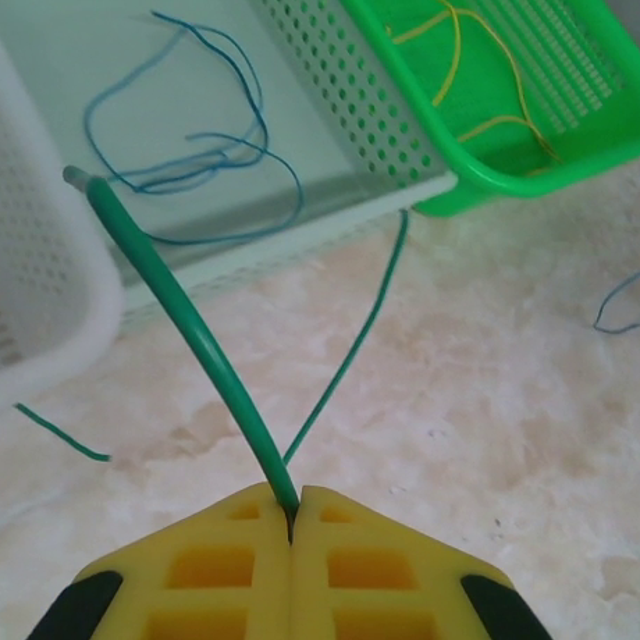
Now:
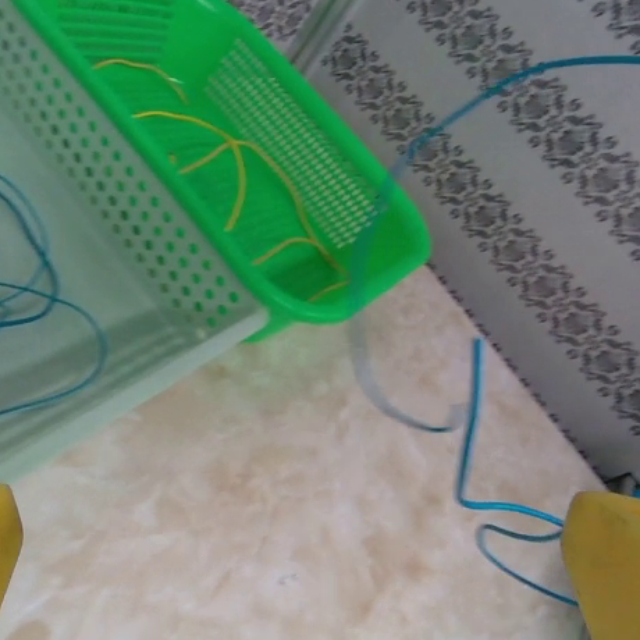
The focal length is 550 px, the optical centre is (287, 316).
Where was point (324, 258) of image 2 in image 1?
[539, 142]
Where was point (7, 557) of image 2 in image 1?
on the gripper
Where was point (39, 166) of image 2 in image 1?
[263, 33]
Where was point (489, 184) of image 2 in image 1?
out of view
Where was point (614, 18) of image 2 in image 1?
out of view
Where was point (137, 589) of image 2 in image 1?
[301, 402]
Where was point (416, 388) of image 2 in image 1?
[622, 294]
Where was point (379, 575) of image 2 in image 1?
[533, 457]
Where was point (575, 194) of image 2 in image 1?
out of view
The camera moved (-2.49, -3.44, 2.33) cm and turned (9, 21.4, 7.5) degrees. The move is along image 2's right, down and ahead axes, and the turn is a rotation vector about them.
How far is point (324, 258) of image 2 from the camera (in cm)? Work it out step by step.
In image 1: (539, 142)
Lens distortion: small
With the camera's turn undone = (539, 142) rotated by (-9, -21.4, -7.5) degrees = (297, 229)
Disparity in y = 229 - 258 = -29 px
Pixels from centre = 229 - 316 = -87 px
Depth = (focal length × move down - pixels from centre × move ahead) / disparity = (550 × (-3.44) - (-87) × 2.33) / (-29) = (-1892 - (-202.71)) / (-29) = -1689.29 / (-29) = 58.3 cm
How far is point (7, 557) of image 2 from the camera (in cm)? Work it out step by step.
In image 1: it moves with the camera, so can't triangulate
Depth by eye ≈ 9.2 cm
